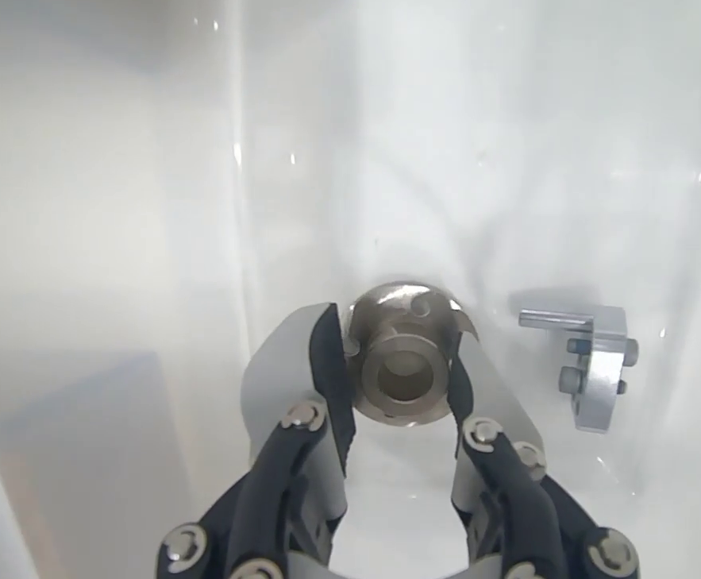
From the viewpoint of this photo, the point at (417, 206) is 133 millimetres away.
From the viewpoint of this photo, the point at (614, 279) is 130 millimetres away.
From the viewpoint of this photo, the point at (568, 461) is 142 millimetres away.
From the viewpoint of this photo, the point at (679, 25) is 116 millimetres away.
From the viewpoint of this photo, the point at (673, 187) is 123 millimetres away.
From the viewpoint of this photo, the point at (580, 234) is 129 millimetres away.
